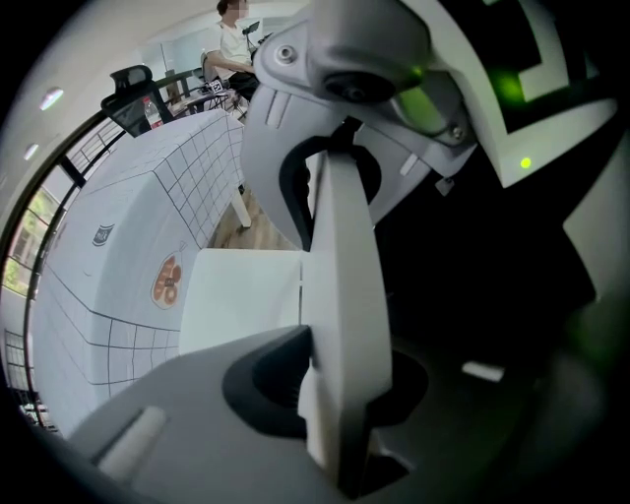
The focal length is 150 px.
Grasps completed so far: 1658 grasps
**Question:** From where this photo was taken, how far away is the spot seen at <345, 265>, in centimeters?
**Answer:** 7.1 centimetres

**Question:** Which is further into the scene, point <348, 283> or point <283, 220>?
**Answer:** point <283, 220>

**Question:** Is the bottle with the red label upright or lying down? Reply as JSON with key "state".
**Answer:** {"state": "upright"}

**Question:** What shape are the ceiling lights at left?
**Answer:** They look like small ovals.

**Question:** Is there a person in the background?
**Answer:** Yes, a person is in the background at the top.

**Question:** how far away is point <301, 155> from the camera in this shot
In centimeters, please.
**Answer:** 6.2 centimetres

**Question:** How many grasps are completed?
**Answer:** 1658 grasps

